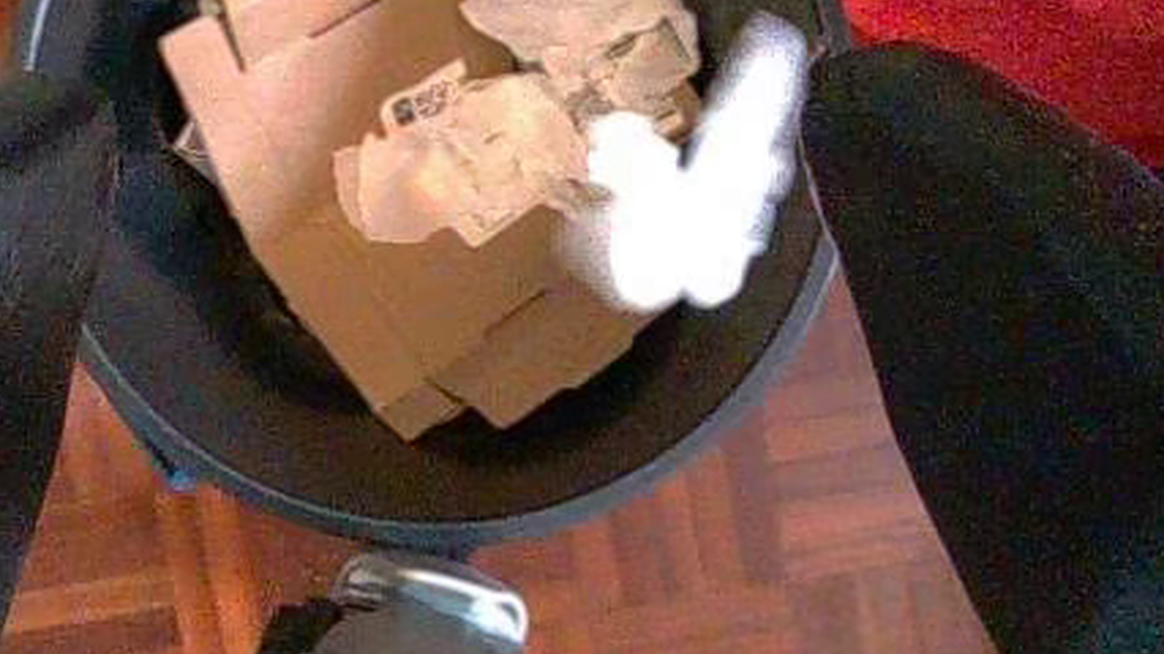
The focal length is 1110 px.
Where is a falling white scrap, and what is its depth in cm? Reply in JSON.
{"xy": [701, 197], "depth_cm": 40.7}
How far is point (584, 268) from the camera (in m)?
0.47
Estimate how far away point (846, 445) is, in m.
0.64
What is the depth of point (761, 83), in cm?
39.6
